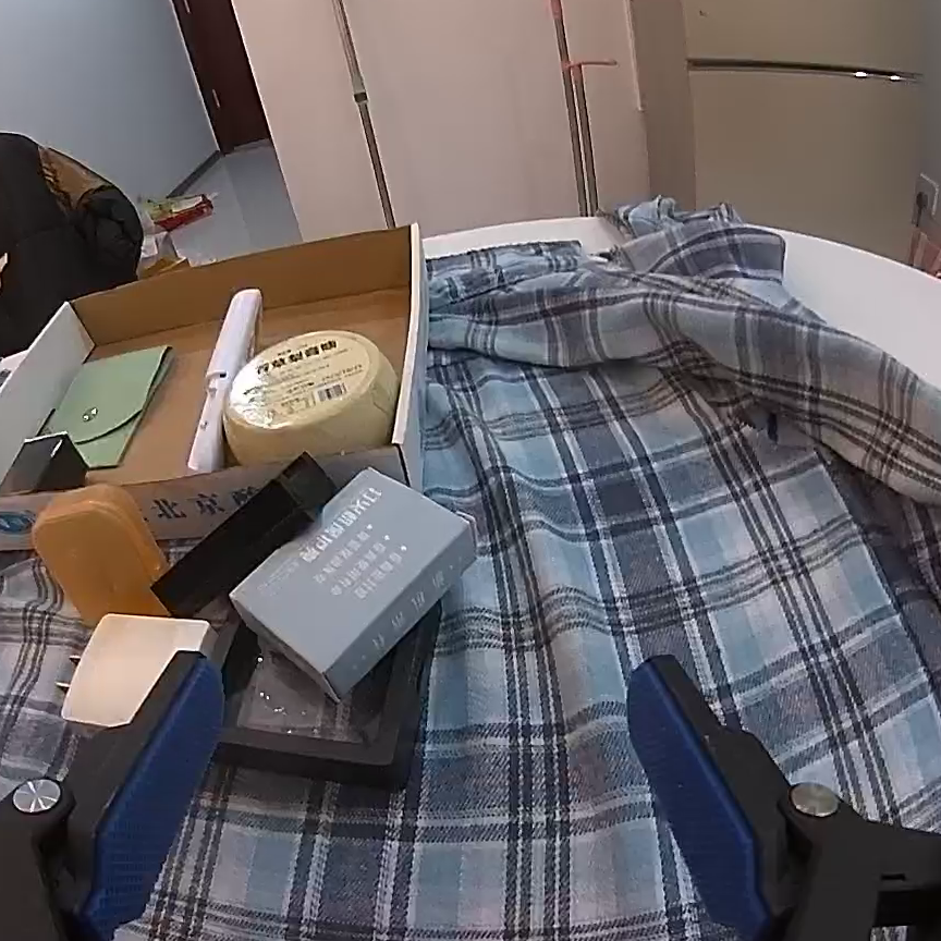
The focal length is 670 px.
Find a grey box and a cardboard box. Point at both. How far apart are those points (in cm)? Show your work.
Grey box: at (381, 557), depth ≈ 19.5 cm
Cardboard box: at (352, 281), depth ≈ 38.0 cm
Offset in the image plane ≈ 14.3 cm
Depth offset = 38.0 - 19.5 = 18.5 cm
Straight-line distance = sqrt(offset in the image plane^2 + depth offset^2) = sqrt(14.3^2 + 18.5^2) = 23.4 cm
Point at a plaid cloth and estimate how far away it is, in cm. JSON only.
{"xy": [684, 468], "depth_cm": 25.1}
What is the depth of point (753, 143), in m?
1.025
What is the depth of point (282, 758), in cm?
18.3
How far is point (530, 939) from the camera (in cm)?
14.2
